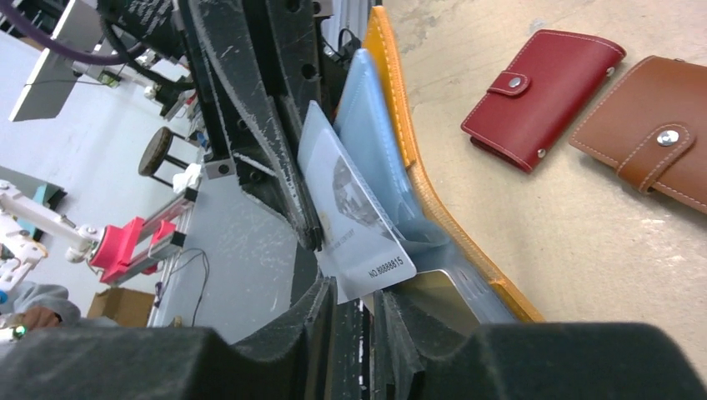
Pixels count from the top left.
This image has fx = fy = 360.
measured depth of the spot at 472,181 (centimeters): 31.8
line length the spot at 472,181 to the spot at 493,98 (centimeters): 7.2
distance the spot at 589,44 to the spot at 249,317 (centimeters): 46.1
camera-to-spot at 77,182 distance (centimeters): 245.0
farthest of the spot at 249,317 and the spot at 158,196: spot at 158,196
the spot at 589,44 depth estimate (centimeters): 26.2
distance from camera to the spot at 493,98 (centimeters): 30.7
